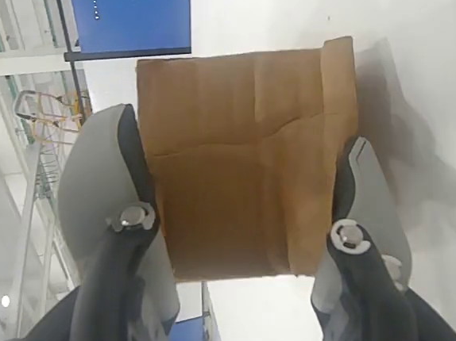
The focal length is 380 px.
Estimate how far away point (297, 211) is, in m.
0.13
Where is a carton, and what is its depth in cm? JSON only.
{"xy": [239, 142], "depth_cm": 13.2}
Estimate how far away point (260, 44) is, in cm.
29.3
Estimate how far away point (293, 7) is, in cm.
22.6
